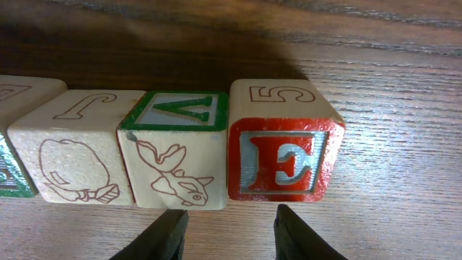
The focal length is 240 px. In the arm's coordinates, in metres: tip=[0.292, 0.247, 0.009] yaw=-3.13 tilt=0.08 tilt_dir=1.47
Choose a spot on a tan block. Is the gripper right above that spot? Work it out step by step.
Tan block: pixel (63, 137)
Spot straight below the gripper: (229, 183)
Error right in the image ≈ -0.045 m
Error up in the image ≈ 0.045 m
Image right, in the arm's axes = (cos(yaw), sin(yaw)) = (cos(-3.13), sin(-3.13)) = (-1.000, -0.012)
Image up, in the arm's axes = (-sin(yaw), cos(yaw)) = (0.012, -1.000)
Move = error right × image right + error up × image up = -0.045 × (-1.000, -0.012) + 0.045 × (0.012, -1.000) = (0.046, -0.044) m
Goal = tip + move = (0.292, 0.247) + (0.046, -0.044) = (0.338, 0.203) m
Distance to move = √(0.046² + (-0.044)²) = 0.064 m
Lined up (within 0.02 m)? 0.064 ≥ 0.02, so no
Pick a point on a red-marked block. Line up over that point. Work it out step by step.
Red-marked block: pixel (287, 125)
Spot straight below the gripper: (229, 183)
Error right in the image ≈ 0.015 m
Error up in the image ≈ 0.049 m
Image right, in the arm's axes = (cos(yaw), sin(yaw)) = (cos(-3.13), sin(-3.13)) = (-1.000, -0.012)
Image up, in the arm's axes = (-sin(yaw), cos(yaw)) = (0.012, -1.000)
Move = error right × image right + error up × image up = 0.015 × (-1.000, -0.012) + 0.049 × (0.012, -1.000) = (-0.014, -0.049) m
Goal = tip + move = (0.292, 0.247) + (-0.014, -0.049) = (0.278, 0.198) m
Distance to move = √((-0.014)² + (-0.049)²) = 0.051 m
Lined up already (within 0.02 m)? 0.051 ≥ 0.02, so no
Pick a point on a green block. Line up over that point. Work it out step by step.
Green block: pixel (169, 110)
Spot straight below the gripper: (229, 183)
Error right in the image ≈ -0.018 m
Error up in the image ≈ 0.047 m
Image right, in the arm's axes = (cos(yaw), sin(yaw)) = (cos(-3.13), sin(-3.13)) = (-1.000, -0.012)
Image up, in the arm's axes = (-sin(yaw), cos(yaw)) = (0.012, -1.000)
Move = error right × image right + error up × image up = -0.018 × (-1.000, -0.012) + 0.047 × (0.012, -1.000) = (0.019, -0.047) m
Goal = tip + move = (0.292, 0.247) + (0.019, -0.047) = (0.311, 0.200) m
Distance to move = √(0.019² + (-0.047)²) = 0.051 m
Lined up already (within 0.02 m)? 0.051 ≥ 0.02, so no
